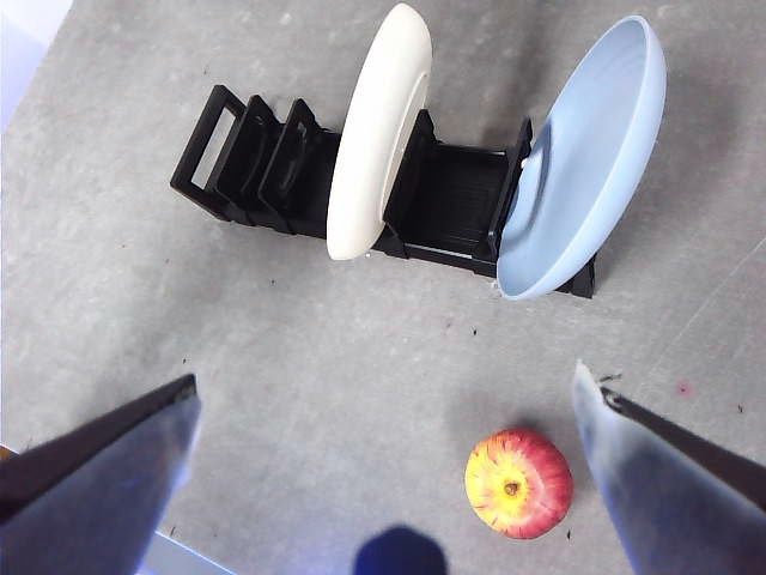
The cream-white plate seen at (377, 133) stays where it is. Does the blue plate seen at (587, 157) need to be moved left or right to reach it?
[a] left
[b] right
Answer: [a] left
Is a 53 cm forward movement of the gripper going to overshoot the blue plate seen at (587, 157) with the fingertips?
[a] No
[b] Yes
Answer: [b] Yes
